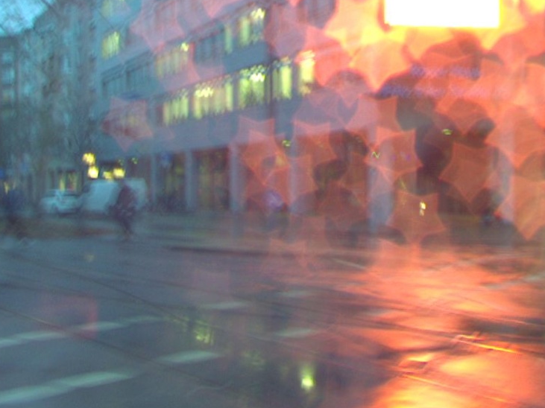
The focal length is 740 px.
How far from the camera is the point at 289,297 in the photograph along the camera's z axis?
10.4 metres

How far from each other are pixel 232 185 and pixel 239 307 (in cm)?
3168

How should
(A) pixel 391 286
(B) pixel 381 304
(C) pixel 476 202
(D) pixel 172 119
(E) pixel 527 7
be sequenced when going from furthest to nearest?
(D) pixel 172 119 > (C) pixel 476 202 > (E) pixel 527 7 > (A) pixel 391 286 > (B) pixel 381 304

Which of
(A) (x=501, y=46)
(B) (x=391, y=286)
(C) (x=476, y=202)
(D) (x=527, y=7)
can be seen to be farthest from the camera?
(C) (x=476, y=202)

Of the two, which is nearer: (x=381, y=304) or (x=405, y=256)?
(x=381, y=304)

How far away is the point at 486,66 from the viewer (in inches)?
1238

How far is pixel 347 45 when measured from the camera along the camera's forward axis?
32.1 meters

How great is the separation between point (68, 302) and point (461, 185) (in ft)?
100

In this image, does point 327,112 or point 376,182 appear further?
point 327,112

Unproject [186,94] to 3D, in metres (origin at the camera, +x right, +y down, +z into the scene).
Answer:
(-5.43, -6.65, 46.11)

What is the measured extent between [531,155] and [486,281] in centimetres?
2502

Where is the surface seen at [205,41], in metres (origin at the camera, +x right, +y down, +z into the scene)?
(-4.27, -9.88, 46.29)

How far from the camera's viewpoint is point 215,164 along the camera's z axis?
5345cm

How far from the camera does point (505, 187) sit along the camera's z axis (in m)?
31.8

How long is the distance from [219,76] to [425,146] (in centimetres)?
1201

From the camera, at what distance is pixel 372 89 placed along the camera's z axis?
2913cm

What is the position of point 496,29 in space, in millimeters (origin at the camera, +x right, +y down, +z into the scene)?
(8673, -6626, 30415)

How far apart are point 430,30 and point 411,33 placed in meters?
0.84

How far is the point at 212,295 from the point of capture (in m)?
10.3

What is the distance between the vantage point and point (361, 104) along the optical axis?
103 ft

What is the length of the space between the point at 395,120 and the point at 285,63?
8032mm

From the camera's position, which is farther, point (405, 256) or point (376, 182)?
point (376, 182)

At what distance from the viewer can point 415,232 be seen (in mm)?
27000
